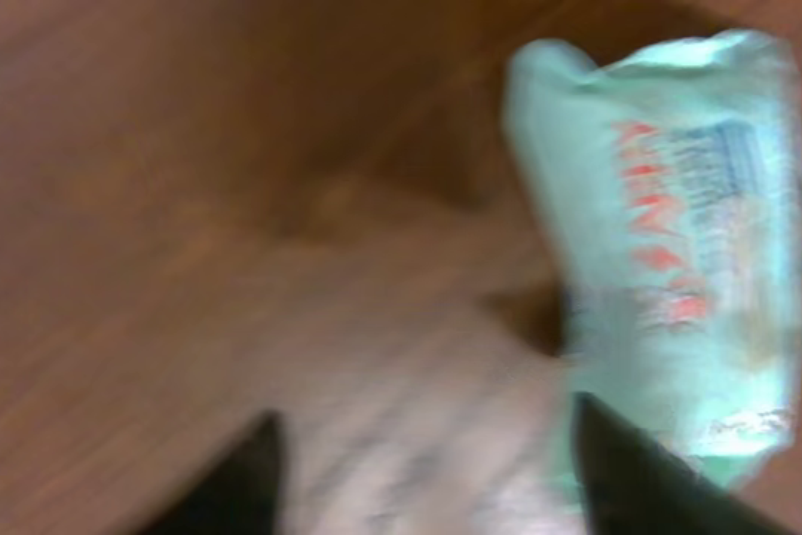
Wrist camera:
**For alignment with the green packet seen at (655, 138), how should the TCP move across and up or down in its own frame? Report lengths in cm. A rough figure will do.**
Right: 5 cm, up: 5 cm.

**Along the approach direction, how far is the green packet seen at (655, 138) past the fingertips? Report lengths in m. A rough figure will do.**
0.03 m.

